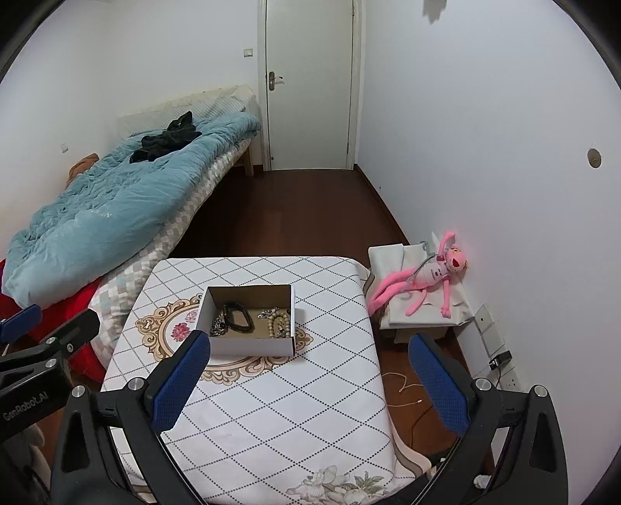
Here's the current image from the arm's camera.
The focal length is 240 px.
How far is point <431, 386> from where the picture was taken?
The estimated depth of point <431, 386> from the camera is 8.1 cm.
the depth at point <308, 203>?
Point <308, 203> is at a depth of 176.6 cm.
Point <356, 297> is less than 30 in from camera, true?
yes
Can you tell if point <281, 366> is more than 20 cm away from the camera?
yes
